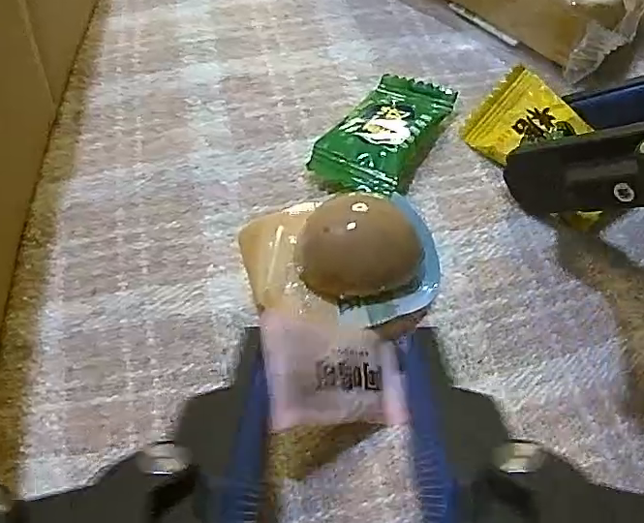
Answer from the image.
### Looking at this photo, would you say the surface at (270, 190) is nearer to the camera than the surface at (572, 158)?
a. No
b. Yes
a

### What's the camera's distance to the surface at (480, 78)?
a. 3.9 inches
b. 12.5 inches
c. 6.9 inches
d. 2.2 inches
c

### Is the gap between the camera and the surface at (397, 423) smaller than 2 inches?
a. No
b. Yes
a

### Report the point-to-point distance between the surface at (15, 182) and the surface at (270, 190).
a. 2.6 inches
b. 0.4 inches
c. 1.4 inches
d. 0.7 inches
a

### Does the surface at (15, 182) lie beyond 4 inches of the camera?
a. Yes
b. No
a

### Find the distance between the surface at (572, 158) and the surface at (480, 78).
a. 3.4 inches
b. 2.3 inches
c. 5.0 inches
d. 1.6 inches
b

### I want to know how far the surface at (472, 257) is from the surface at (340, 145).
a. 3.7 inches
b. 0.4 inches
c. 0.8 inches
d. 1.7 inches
d

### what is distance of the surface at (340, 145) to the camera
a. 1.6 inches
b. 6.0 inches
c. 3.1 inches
b

